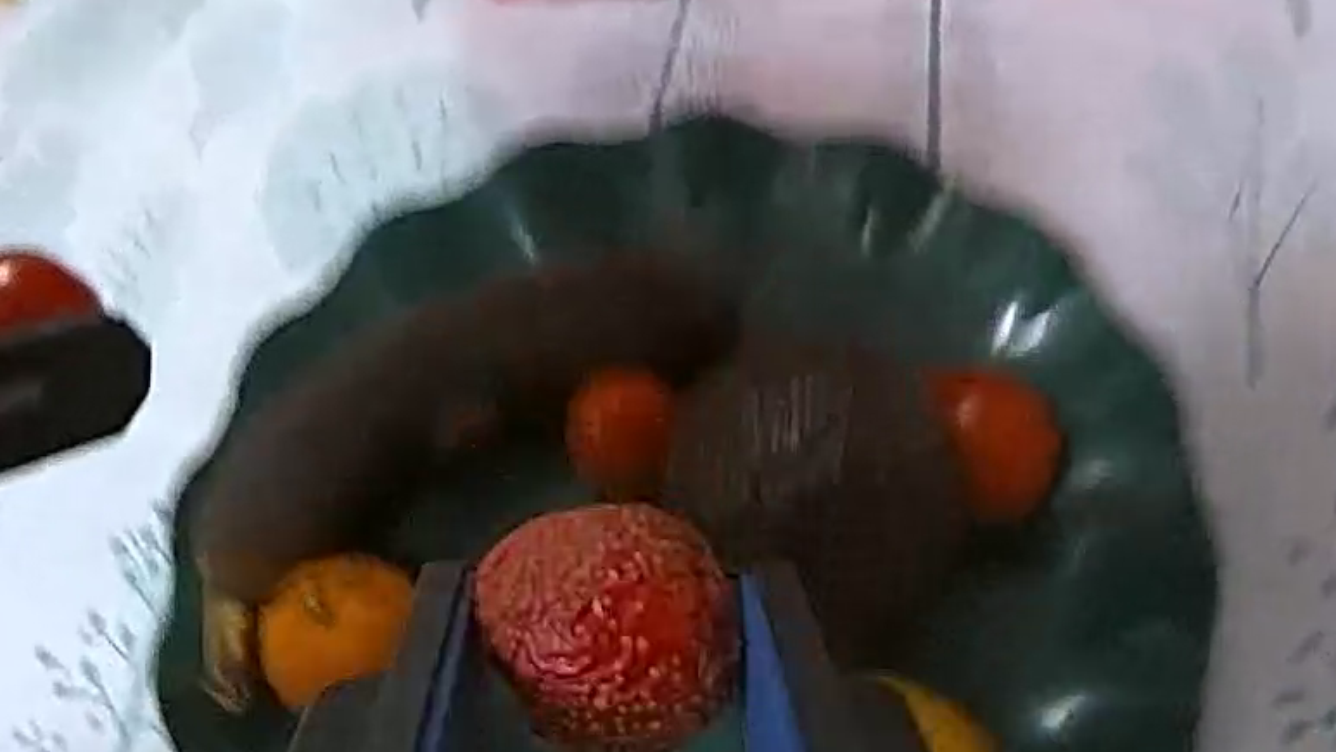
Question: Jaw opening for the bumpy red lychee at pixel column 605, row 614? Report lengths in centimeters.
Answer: Something like 2.5cm.

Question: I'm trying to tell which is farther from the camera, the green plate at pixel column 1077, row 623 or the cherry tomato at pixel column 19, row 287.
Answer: The green plate is the farther one.

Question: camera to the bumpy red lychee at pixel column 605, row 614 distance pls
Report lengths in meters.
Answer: Estimated at 0.103m.

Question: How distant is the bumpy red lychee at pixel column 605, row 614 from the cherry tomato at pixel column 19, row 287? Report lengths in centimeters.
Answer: They're about 10.3cm apart.

